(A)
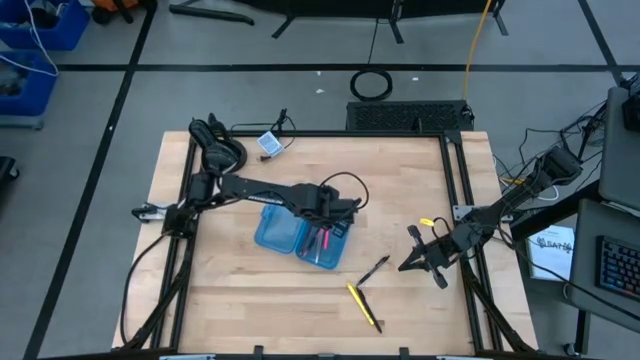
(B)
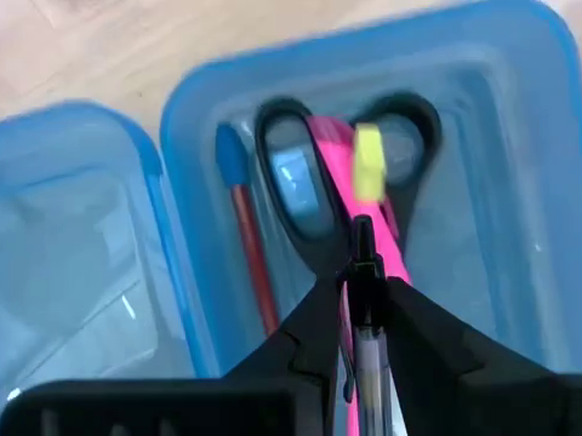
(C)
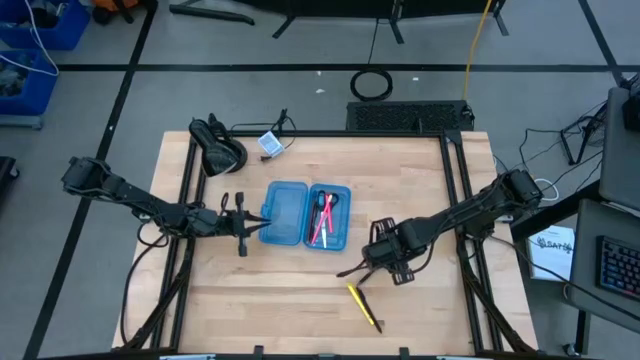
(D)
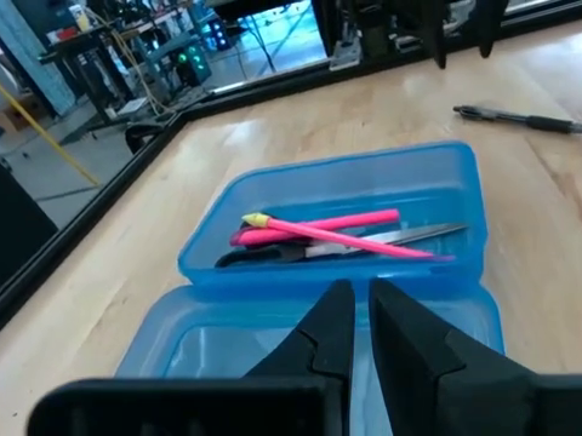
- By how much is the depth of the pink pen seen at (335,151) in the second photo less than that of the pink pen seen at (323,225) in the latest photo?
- 171mm
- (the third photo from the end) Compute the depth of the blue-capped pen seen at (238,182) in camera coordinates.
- 160mm
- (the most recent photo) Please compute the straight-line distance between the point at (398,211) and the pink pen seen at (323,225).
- 66mm
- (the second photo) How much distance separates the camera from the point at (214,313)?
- 168mm
